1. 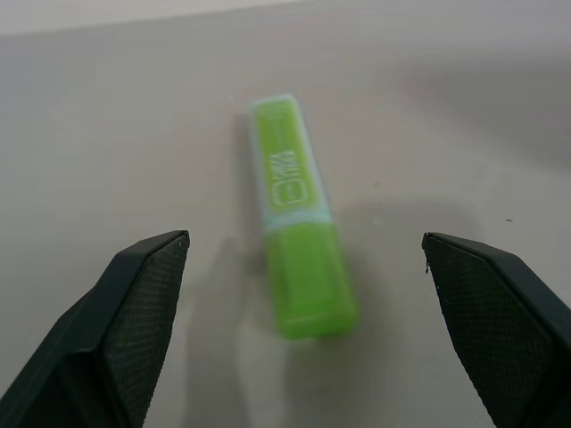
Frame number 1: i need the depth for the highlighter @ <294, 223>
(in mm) 122 mm
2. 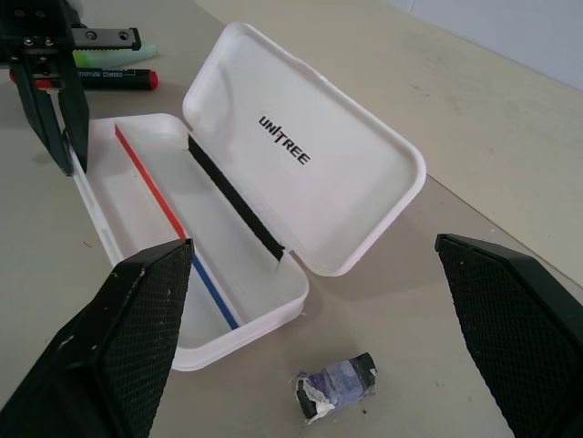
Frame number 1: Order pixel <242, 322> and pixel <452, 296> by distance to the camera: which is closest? pixel <452, 296>
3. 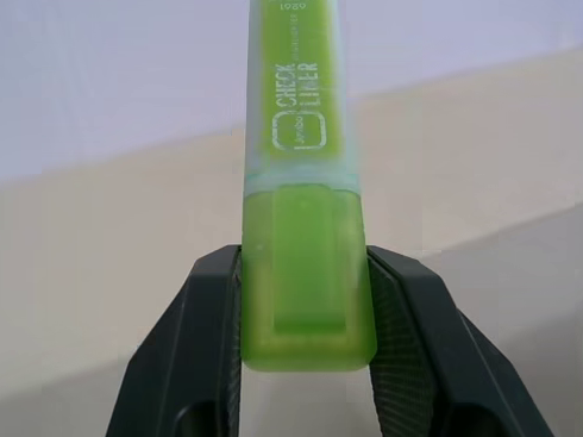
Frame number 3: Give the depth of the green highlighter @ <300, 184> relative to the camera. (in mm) 98 mm
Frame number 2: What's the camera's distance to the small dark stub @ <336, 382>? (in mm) 177 mm
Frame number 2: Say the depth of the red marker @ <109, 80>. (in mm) 339 mm
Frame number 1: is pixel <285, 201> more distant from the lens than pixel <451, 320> yes
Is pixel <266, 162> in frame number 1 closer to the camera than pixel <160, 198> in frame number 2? yes
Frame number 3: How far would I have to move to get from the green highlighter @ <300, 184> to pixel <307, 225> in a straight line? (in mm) 10 mm
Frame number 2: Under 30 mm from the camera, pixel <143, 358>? no
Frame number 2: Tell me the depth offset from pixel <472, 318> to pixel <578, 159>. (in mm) 297 mm
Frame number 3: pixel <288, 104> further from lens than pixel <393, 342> yes
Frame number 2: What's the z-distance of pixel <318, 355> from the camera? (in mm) 189 mm
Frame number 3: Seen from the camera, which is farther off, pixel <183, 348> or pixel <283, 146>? pixel <283, 146>
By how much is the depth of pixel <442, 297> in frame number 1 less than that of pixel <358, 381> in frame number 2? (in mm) 84 mm
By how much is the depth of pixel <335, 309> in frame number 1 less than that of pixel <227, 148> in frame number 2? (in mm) 164 mm
